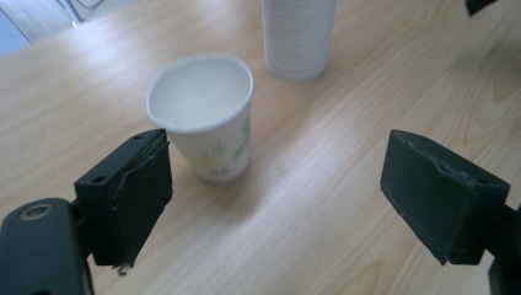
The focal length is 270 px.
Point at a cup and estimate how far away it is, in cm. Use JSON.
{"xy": [199, 95], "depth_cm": 20.5}
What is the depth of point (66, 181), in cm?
23.1
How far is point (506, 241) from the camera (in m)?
0.06
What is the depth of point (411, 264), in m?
0.18
